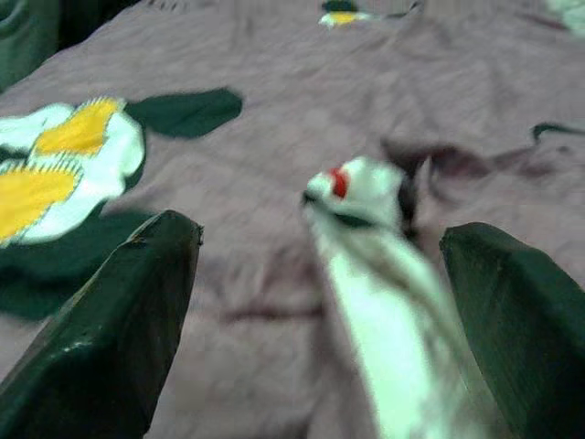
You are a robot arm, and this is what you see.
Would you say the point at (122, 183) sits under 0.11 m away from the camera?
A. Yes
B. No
B
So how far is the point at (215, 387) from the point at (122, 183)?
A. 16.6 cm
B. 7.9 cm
A
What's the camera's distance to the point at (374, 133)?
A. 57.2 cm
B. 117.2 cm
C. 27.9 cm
C
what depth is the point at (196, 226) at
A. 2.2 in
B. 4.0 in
B
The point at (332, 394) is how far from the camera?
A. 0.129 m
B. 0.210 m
A
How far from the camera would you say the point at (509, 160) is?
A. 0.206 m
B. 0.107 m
A
